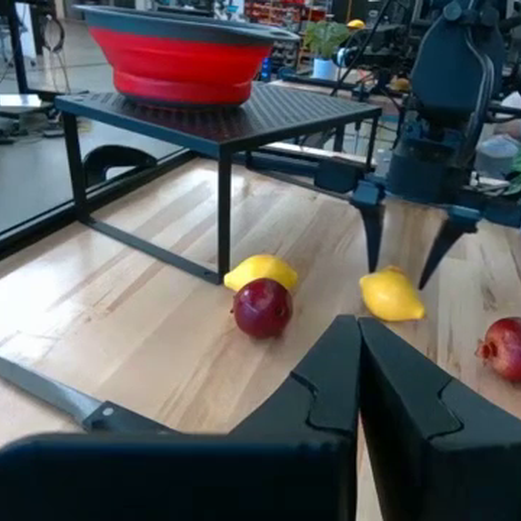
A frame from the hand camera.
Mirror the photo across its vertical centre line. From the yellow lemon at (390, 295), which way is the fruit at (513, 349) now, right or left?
left
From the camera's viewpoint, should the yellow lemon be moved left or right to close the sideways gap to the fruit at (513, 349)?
right
